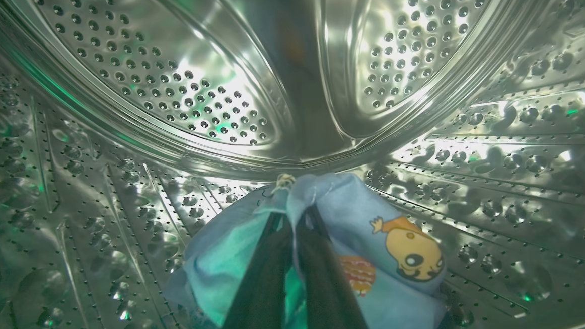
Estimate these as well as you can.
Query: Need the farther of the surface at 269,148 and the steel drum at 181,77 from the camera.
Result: Looks like the surface at 269,148.
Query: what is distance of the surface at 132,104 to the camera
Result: 28.3 centimetres from the camera.
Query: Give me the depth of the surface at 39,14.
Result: Roughly 22.5 centimetres.
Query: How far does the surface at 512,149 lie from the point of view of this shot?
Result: The depth is 19.6 centimetres.
